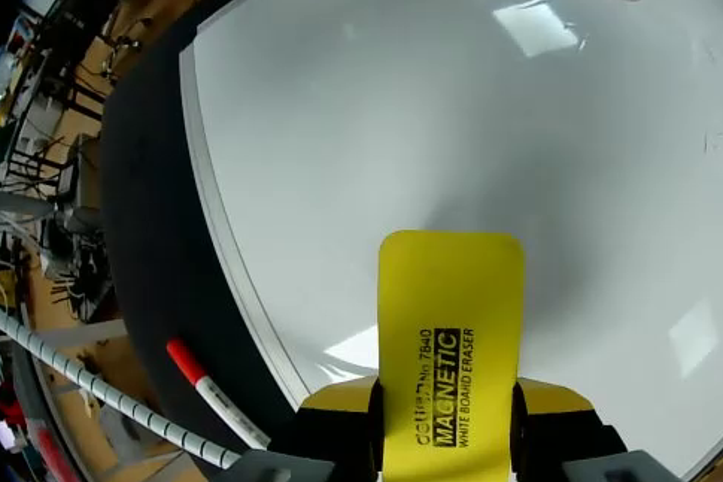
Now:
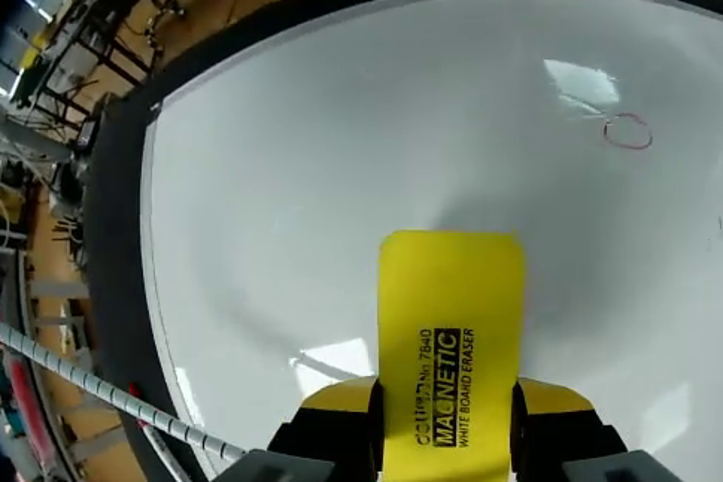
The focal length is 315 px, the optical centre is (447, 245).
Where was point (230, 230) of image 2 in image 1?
[319, 77]
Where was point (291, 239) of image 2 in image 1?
[395, 64]
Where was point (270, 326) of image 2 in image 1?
[385, 142]
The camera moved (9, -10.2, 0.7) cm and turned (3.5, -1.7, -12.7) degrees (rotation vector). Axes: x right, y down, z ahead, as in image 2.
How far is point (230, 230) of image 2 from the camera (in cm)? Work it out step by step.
In image 1: (319, 77)
Lens distortion: too large to triangulate
Depth ≈ 17.0 cm
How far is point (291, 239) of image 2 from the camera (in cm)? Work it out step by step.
In image 1: (395, 64)
Lens distortion: too large to triangulate
Depth ≈ 17.1 cm
